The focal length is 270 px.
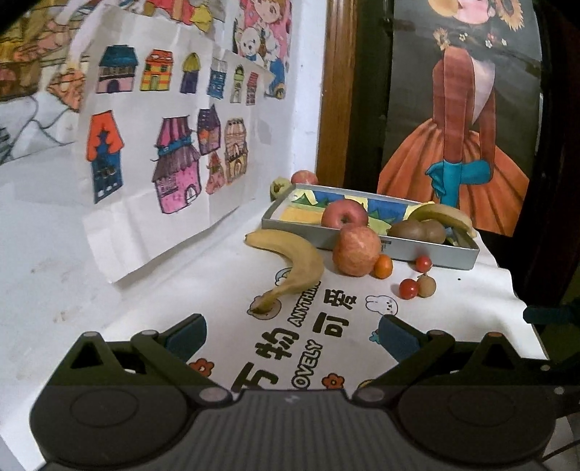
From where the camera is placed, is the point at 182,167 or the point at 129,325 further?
the point at 182,167

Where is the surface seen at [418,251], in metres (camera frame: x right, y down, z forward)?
(0.189, 0.000, 0.369)

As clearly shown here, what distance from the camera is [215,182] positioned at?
1.170ft

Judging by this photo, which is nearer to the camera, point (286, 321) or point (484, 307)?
point (286, 321)

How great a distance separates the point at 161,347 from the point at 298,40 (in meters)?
0.73

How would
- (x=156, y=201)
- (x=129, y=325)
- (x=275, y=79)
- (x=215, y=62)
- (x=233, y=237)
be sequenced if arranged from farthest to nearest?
1. (x=275, y=79)
2. (x=233, y=237)
3. (x=215, y=62)
4. (x=156, y=201)
5. (x=129, y=325)

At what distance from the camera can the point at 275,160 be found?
591mm

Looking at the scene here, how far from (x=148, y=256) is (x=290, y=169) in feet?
1.70

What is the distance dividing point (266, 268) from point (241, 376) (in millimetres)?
171

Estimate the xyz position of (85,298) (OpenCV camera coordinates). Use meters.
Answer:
(-0.191, 0.044, 0.192)

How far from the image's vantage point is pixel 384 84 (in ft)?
2.35

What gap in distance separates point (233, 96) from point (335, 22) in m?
0.43

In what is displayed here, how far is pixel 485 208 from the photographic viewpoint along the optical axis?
78.7cm

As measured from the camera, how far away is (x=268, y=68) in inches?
17.17

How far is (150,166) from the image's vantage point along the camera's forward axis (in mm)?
244

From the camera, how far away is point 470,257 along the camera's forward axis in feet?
1.17

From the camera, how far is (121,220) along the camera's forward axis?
22.2 cm

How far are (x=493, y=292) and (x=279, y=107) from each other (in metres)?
0.55

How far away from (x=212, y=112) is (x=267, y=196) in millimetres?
287

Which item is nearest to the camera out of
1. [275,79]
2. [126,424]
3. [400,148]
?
[126,424]

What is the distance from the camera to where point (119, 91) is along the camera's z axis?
6.86 inches

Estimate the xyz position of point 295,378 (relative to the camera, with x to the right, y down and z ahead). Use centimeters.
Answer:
(0.3, 10.3, 20.0)
